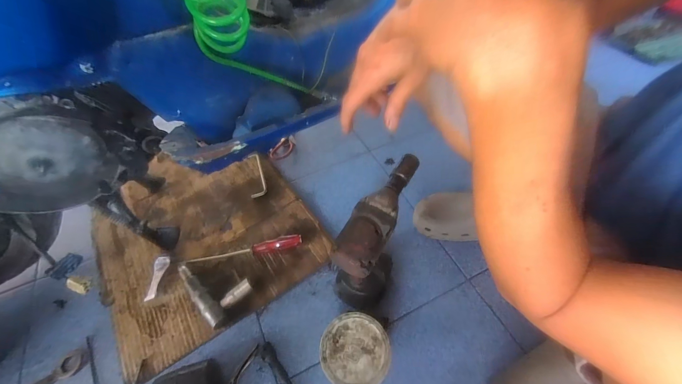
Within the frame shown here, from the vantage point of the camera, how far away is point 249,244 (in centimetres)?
63.3

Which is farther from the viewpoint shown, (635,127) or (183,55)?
(183,55)

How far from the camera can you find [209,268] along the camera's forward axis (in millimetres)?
595

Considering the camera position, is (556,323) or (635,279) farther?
(556,323)

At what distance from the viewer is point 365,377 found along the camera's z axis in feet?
1.330

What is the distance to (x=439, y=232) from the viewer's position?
2.013ft

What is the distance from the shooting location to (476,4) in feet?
0.471

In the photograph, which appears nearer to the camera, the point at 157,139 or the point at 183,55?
the point at 183,55

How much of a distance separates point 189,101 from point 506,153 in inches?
15.74

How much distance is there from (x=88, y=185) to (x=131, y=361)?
0.320 m

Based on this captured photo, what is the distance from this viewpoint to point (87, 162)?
40.2cm

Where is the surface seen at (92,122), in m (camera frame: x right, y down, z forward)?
(-0.334, -0.093, 0.389)

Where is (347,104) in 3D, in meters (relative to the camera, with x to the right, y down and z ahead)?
(0.007, -0.101, 0.331)

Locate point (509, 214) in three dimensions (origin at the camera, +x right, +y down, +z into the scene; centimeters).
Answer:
(11.4, 1.5, 19.5)

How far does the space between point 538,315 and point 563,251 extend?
65 mm

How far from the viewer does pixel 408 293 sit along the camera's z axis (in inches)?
22.25

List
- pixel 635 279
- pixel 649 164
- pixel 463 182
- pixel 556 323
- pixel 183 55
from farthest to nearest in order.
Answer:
pixel 463 182 → pixel 183 55 → pixel 649 164 → pixel 556 323 → pixel 635 279

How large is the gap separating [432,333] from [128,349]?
55.4 cm

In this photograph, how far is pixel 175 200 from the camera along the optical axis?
0.718 meters

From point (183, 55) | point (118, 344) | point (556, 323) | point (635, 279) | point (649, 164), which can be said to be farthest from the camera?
point (118, 344)

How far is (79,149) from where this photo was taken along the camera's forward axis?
1.260 feet

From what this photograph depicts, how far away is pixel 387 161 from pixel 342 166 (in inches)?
4.74

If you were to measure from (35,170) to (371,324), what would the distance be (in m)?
0.503
